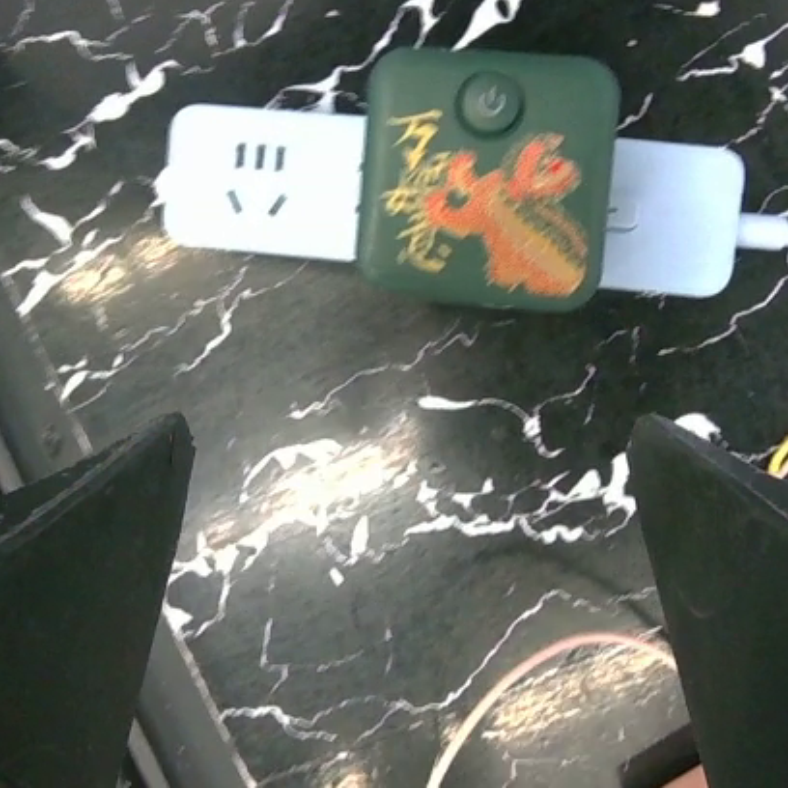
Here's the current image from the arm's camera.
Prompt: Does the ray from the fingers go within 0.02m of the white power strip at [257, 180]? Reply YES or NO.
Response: NO.

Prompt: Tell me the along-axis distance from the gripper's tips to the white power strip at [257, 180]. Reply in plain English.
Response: The forward distance from the fingertips along the gripper's axis to the white power strip at [257, 180] is 0.104m.

